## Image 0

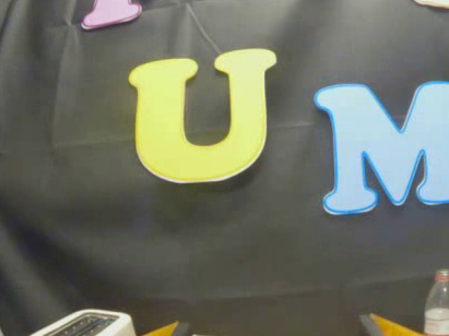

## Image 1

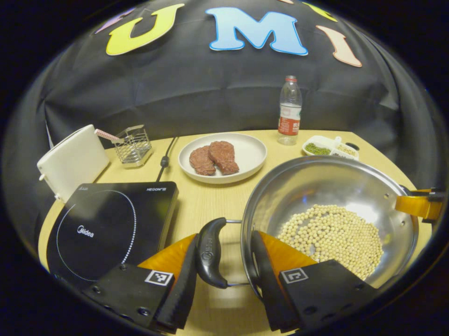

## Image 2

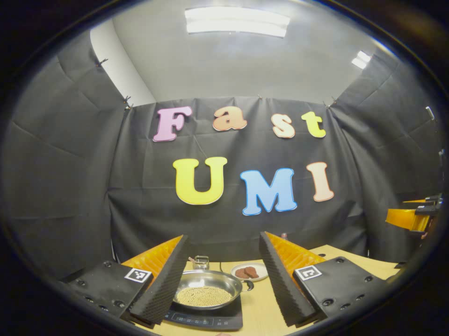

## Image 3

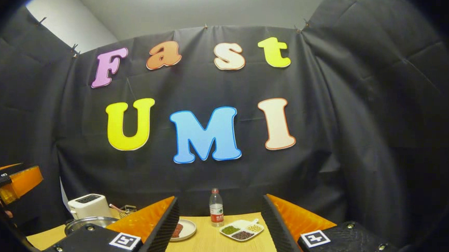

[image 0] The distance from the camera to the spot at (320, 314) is 697 mm.
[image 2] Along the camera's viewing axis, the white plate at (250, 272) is 592 mm out.
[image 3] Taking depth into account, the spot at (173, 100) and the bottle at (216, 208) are 676 mm apart.
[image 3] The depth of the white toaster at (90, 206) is 460 mm.
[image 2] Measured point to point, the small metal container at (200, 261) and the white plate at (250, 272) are 283 mm apart.
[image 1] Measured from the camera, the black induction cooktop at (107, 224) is 159 mm away.
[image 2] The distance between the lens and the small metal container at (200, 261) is 663 mm.
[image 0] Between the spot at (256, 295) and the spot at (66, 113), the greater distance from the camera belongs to the spot at (66, 113).
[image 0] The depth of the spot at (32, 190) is 821 mm.
